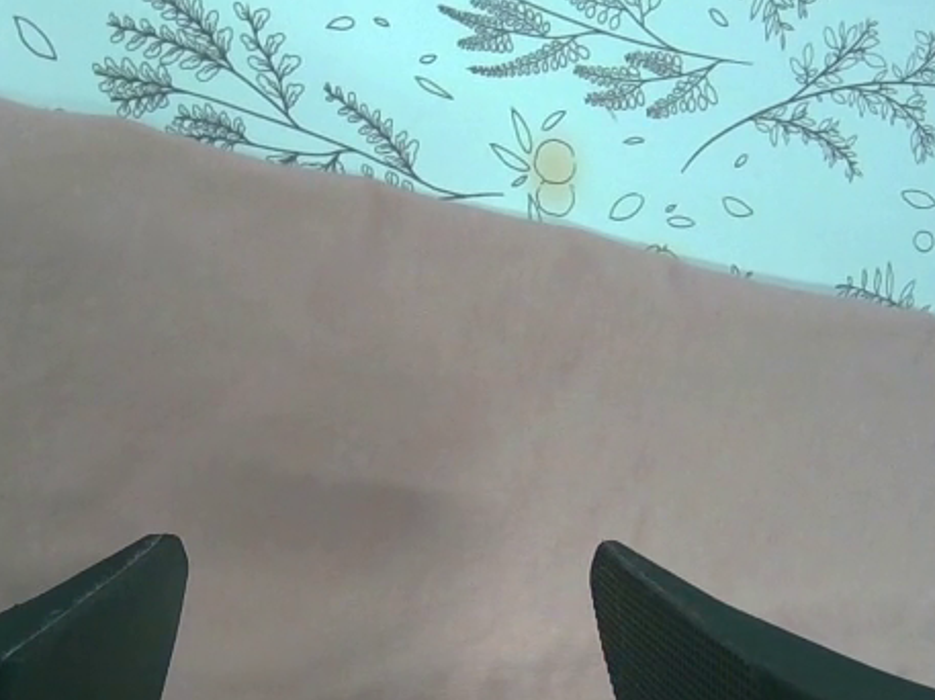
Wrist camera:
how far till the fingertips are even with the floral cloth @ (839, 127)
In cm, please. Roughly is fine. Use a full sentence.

Projected onto the approach axis, the distance from the fingertips to the floral cloth @ (839, 127) comes to 11 cm.

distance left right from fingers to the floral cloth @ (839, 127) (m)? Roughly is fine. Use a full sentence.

Laterally, the floral cloth @ (839, 127) lies away from the gripper tips by 0.12 m right.

